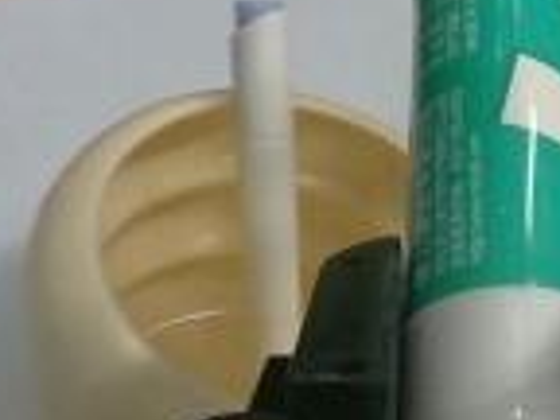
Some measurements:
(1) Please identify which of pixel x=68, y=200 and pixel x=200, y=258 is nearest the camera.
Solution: pixel x=68, y=200
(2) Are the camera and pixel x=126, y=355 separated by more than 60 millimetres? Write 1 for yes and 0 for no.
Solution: 1
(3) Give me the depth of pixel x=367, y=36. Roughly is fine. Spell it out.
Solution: three hundred seventy-three millimetres
